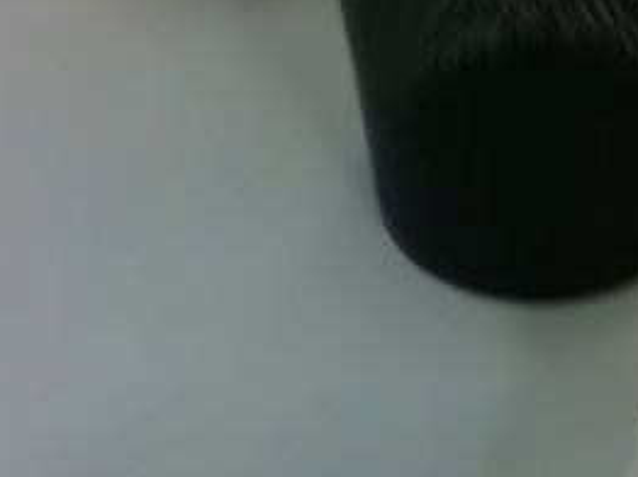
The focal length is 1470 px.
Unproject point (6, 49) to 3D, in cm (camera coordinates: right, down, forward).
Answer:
(-8.0, -4.8, 40.5)

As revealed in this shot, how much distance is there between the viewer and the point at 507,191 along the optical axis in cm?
29.9

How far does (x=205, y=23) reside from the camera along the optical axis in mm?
401

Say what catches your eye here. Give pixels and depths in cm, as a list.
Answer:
- pen holder [522, 30]: 26.5 cm

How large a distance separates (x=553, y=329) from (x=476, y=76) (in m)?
0.066

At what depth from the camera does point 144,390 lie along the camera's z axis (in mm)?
321

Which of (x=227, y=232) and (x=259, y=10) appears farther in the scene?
(x=259, y=10)

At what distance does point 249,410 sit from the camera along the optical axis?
1.027 feet

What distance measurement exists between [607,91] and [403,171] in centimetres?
5.3

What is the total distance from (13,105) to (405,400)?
141 millimetres

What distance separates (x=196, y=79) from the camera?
0.387 metres

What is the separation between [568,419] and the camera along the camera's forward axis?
0.298 metres

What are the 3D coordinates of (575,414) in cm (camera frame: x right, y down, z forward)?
(5.3, 3.6, 29.9)

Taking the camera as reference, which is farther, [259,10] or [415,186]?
[259,10]

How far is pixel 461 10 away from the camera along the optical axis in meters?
0.265

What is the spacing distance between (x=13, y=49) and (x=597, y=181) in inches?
6.97

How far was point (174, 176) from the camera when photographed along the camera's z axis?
0.364 metres
